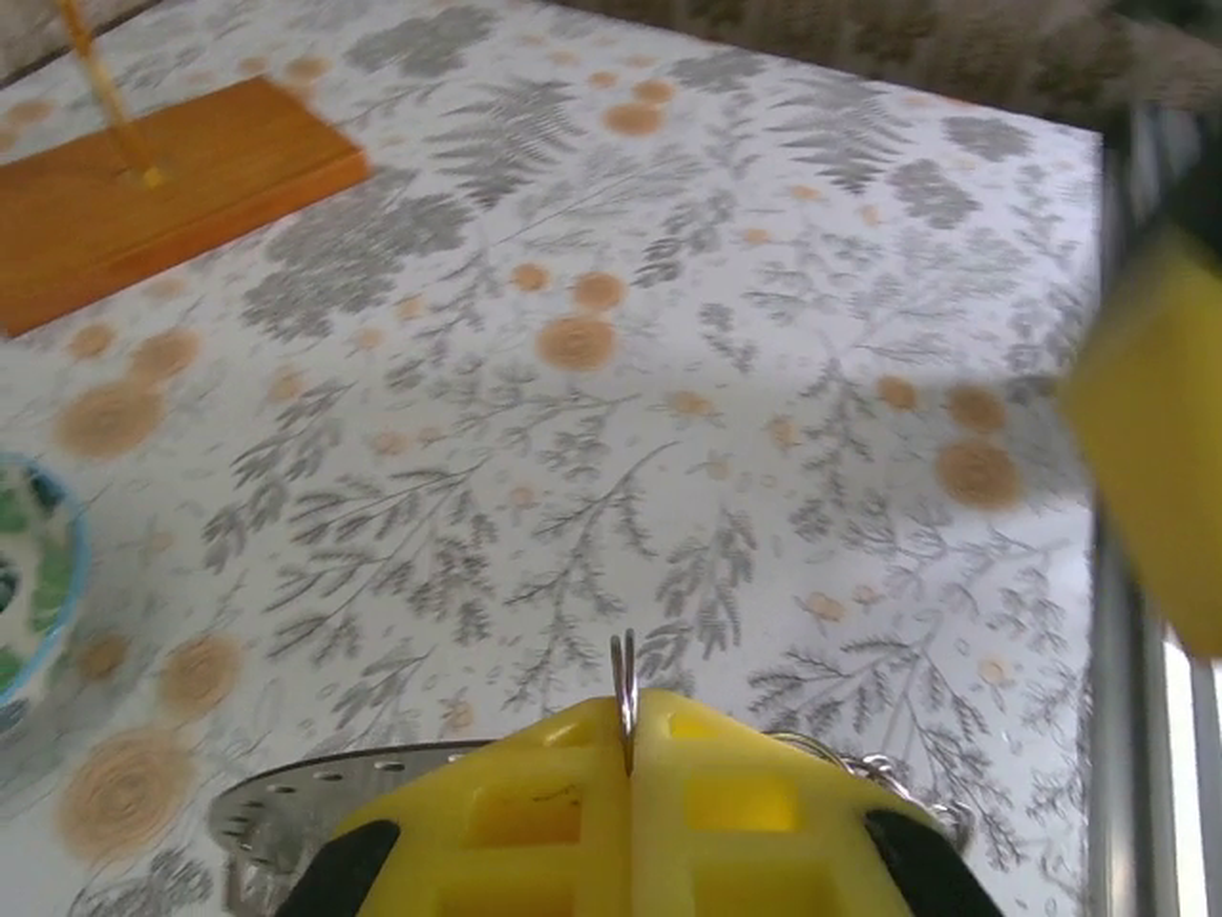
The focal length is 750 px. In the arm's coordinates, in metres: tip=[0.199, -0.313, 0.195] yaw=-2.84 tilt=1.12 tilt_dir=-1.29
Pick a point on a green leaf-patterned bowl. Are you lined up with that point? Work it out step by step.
Green leaf-patterned bowl: at (44, 545)
Spot straight below the gripper: below the image
Offset right in the image ≈ -0.207 m
Offset up in the image ≈ 0.113 m
Image right, in the arm's axes = (cos(yaw), sin(yaw)) = (cos(-2.84), sin(-2.84)) = (-0.955, -0.297)
Image up, in the arm's axes = (-sin(yaw), cos(yaw)) = (0.297, -0.955)
Move = offset right * image right + offset up * image up = -0.207 * (-0.955, -0.297) + 0.113 * (0.297, -0.955) = (0.231, -0.046) m
Target = tip + move = (0.199, -0.313) + (0.231, -0.046) = (0.430, -0.359) m
Distance to move = sqrt(0.231^2 + (-0.046)^2) = 0.236 m
Lined up (within 0.02 m)? 0.236 >= 0.02, so no
